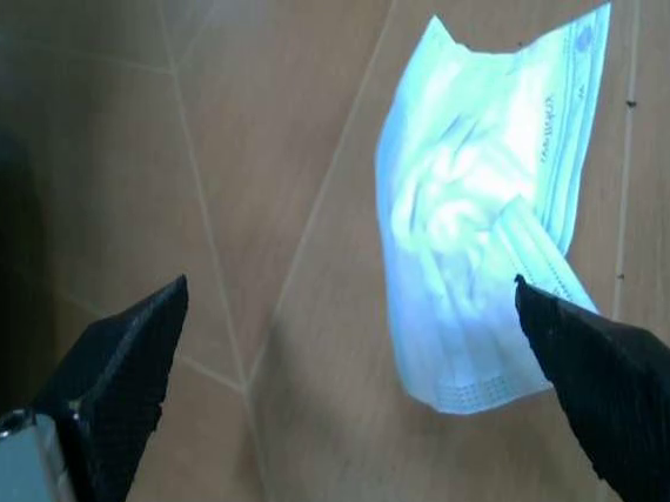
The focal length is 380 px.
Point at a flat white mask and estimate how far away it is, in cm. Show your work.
Pixel: (489, 212)
Opposite edges: (376, 202), (576, 211)
Size in pixels = sqrt((576 - 376)^2 + (211 - 202)^2) = 200 px
Actual size ≈ 9.0 cm
Depth = focal length * actual size / size in pixels = 380 * 9.0 / 200 = 17.1 cm
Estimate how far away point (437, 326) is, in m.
0.162
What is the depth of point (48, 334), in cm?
22.0
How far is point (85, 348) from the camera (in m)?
0.084
